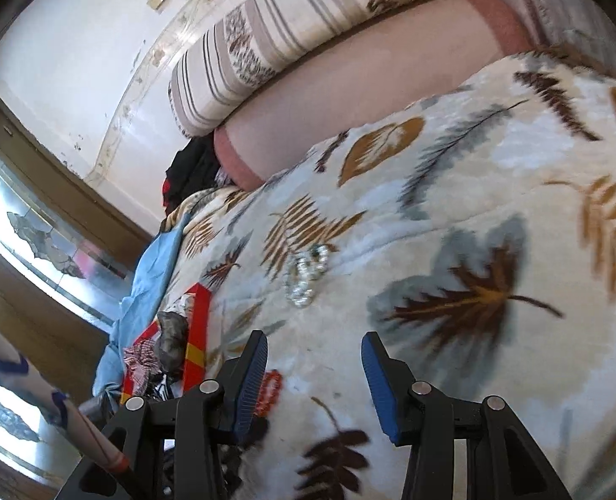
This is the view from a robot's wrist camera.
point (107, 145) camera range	90 cm
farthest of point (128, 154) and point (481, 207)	Point (128, 154)
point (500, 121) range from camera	21 cm
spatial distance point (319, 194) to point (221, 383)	32 cm
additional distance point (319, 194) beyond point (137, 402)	31 cm
